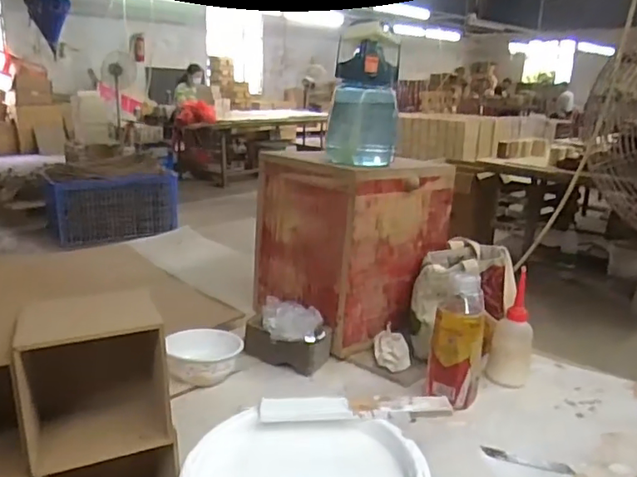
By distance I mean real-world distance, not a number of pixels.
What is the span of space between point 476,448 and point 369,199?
0.383 meters

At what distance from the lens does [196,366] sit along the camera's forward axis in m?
0.750

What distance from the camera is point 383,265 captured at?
35.79 inches

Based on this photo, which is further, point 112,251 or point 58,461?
point 112,251

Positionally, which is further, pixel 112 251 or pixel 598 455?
pixel 112 251

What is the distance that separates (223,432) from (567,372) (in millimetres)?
609

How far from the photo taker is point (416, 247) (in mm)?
948

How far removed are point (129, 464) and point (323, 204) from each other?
467mm

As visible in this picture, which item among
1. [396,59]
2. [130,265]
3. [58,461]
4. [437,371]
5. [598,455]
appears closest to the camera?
[58,461]

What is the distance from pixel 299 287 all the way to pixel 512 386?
0.373 meters

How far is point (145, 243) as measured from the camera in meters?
1.532

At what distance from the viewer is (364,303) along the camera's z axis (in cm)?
89.3

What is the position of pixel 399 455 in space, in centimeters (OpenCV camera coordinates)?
(7.8, 20.9, 52.6)

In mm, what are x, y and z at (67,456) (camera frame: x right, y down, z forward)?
(-206, 179, 449)

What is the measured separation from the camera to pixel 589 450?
2.261 ft

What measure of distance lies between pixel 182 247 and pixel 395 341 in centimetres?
84.0

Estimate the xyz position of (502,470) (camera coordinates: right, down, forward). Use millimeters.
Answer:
(216, 273, 643)

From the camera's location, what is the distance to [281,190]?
959mm

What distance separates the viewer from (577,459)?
67.7 cm

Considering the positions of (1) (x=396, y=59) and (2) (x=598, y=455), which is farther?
(1) (x=396, y=59)

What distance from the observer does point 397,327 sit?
36.58 inches

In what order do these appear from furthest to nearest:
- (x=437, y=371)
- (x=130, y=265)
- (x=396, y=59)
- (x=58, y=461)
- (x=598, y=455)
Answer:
(x=130, y=265) → (x=396, y=59) → (x=437, y=371) → (x=598, y=455) → (x=58, y=461)
